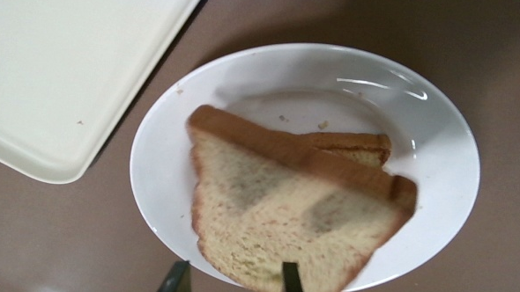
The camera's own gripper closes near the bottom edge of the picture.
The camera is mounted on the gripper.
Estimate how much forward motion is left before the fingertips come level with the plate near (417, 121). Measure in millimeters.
32 millimeters.
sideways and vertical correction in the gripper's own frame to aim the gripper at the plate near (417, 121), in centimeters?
Right by 9.8 centimeters, up by 7.7 centimeters.
